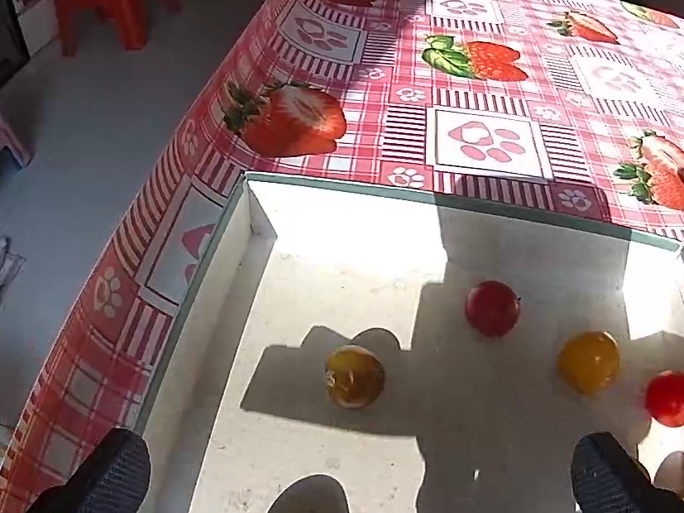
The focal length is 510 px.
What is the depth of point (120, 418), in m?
0.17
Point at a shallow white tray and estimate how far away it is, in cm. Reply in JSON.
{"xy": [263, 218], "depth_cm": 22.9}
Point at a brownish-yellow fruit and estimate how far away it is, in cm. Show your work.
Position in the image: (356, 376)
Edge pixels: (355, 345), (355, 409)
Size in pixels = 409 − 345 = 64 px
Actual size ≈ 2.2 cm
Depth = focal length × actual size ÷ size in pixels = 510 × 2.2 ÷ 64 = 17.5 cm
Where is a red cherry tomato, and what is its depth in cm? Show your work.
Position in the image: (492, 309)
Edge pixels: (479, 334), (504, 284)
Size in pixels = √((504 − 479)² + (334 − 284)²) = 56 px
Actual size ≈ 2.2 cm
Depth = focal length × actual size ÷ size in pixels = 510 × 2.2 ÷ 56 = 20.0 cm
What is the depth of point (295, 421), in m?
0.18
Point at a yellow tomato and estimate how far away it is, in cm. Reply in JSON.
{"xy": [587, 362], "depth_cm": 18.1}
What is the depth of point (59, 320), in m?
0.87
